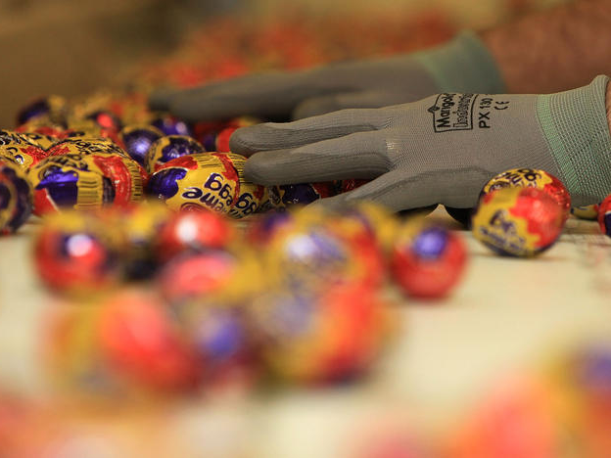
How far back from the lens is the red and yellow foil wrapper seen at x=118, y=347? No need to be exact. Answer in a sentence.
The red and yellow foil wrapper seen at x=118, y=347 sits about 401 mm away.
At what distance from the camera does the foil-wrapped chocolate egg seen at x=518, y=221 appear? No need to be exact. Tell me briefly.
Estimated at 541 mm.
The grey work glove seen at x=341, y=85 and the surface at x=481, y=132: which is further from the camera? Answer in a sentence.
My answer is the grey work glove seen at x=341, y=85.
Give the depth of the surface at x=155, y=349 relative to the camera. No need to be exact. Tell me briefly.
Around 402 mm.
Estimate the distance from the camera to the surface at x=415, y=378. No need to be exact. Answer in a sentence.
That's 423 mm.
